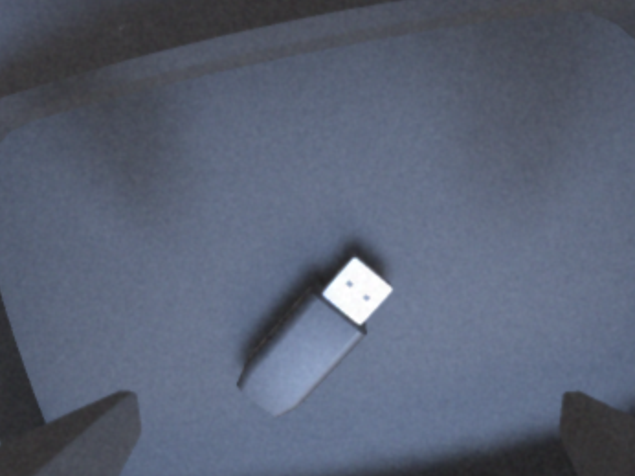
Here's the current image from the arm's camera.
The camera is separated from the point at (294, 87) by 14 cm.
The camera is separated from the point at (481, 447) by 16 cm.
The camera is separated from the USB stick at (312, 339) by 14 cm.
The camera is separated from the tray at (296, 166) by 15 cm.
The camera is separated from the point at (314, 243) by 15 cm.
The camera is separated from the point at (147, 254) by 15 cm.
